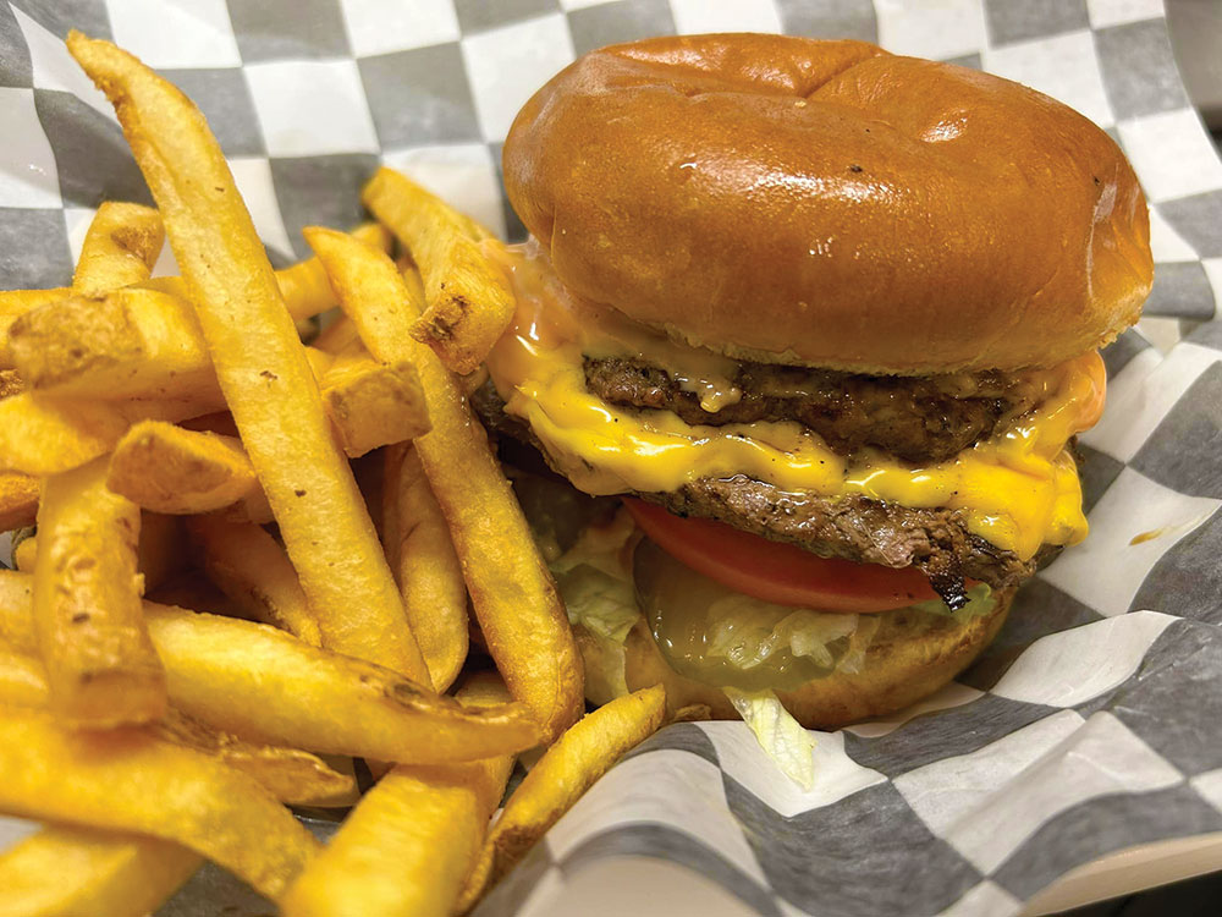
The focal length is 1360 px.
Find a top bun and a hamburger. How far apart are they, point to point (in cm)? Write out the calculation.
Top bun: pixel (831, 206), depth ≈ 20.4 cm
Hamburger: pixel (805, 362), depth ≈ 22.0 cm
Offset in the image plane ≈ 2.2 cm
Depth offset = 22.0 − 20.4 = 1.6 cm
Straight-line distance = √(offset in the image plane² + depth offset²) = √(2.2² + 1.6²) = 2.7 cm
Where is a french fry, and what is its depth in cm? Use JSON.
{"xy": [258, 364], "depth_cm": 20.3}
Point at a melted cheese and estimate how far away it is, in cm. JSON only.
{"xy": [774, 452], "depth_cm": 22.6}
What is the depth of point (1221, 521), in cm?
25.0
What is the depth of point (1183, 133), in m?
0.32
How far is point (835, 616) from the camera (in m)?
0.25
